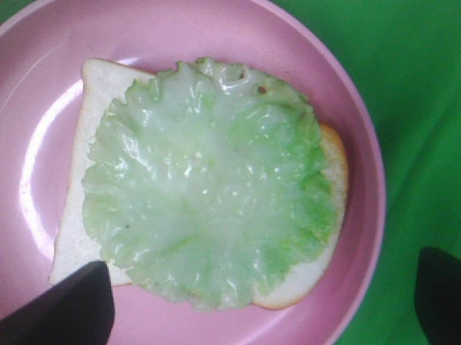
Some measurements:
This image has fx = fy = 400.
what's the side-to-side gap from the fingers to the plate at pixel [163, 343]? left: 4.8 centimeters
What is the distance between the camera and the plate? approx. 21.4 centimeters
